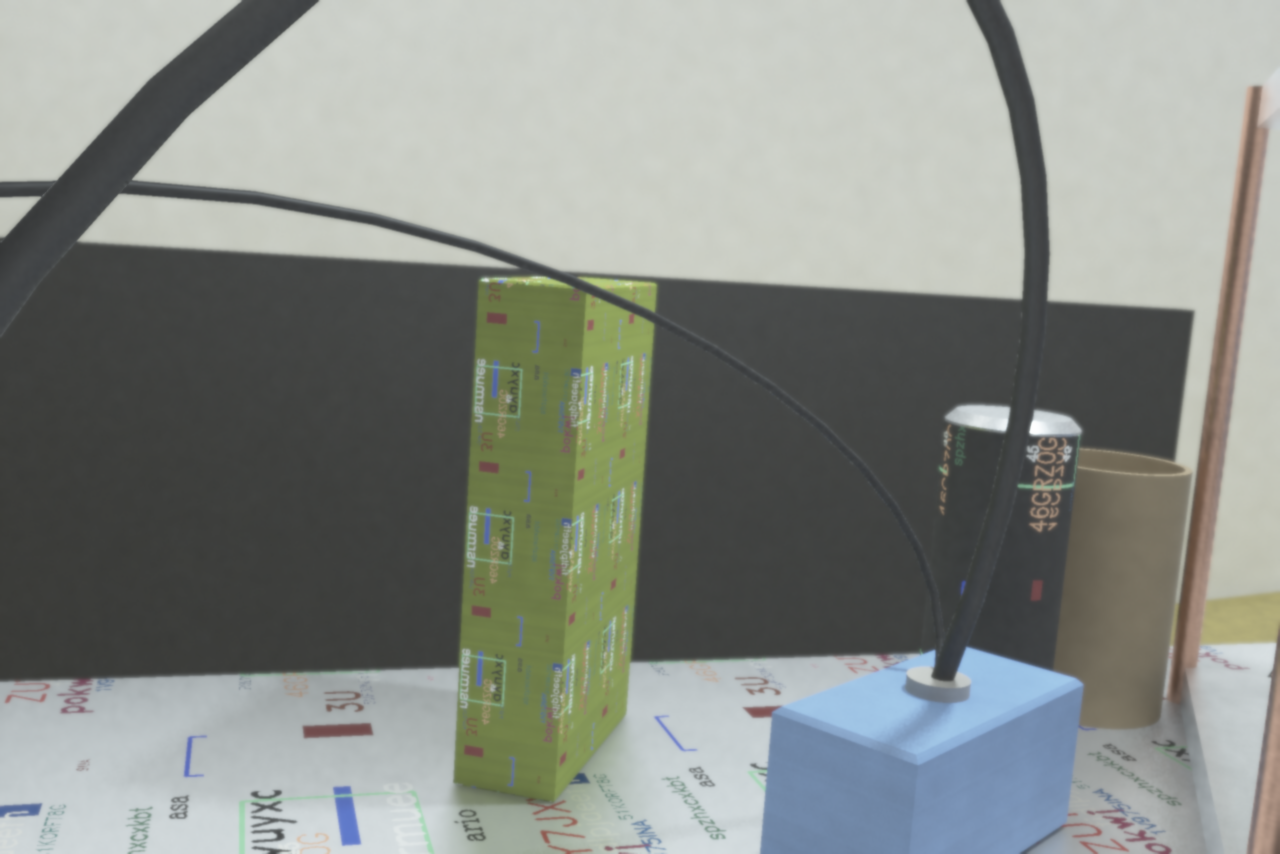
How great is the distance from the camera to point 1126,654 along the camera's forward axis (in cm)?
55.2

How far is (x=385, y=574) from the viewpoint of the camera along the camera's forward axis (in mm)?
922

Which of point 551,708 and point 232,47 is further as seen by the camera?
point 551,708

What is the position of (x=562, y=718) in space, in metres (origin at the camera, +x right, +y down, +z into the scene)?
(-0.026, 0.099, 0.444)

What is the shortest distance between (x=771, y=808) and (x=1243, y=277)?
1.087 ft

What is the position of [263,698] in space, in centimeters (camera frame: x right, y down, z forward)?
(-15.1, 10.9, 52.4)

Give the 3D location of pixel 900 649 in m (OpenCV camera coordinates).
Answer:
(0.211, 0.180, 1.053)

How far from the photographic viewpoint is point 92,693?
0.516m

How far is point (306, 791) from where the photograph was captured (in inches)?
17.39

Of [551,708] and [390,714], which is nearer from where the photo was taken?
[551,708]

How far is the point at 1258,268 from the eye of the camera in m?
4.159

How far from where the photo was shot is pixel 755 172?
316.3 cm

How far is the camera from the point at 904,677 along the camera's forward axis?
43.6cm

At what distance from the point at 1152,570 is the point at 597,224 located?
2.502m

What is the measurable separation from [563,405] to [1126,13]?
3.742 meters

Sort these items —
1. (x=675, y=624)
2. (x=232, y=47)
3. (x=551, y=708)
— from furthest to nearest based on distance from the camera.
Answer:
(x=675, y=624) → (x=551, y=708) → (x=232, y=47)

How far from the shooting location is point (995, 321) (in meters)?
1.031

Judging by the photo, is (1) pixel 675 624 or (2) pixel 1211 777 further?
(1) pixel 675 624

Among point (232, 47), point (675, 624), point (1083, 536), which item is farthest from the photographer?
point (675, 624)

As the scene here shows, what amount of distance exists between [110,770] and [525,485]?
0.573ft

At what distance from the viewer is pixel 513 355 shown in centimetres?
43.0

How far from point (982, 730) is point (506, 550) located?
0.536 ft

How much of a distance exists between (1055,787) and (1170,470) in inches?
7.79
